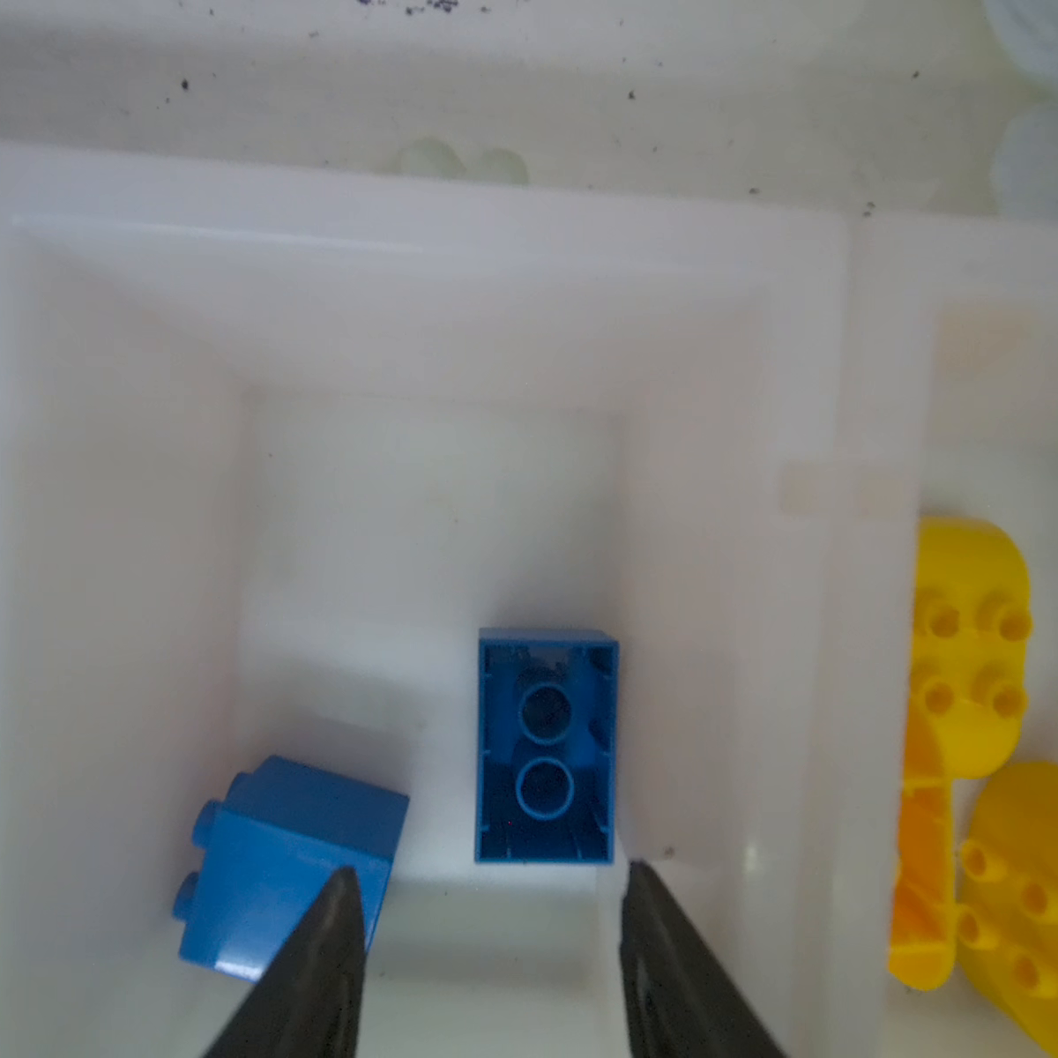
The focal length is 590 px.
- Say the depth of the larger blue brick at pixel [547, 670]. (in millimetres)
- 134mm or so.
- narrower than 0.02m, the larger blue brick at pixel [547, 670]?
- nope
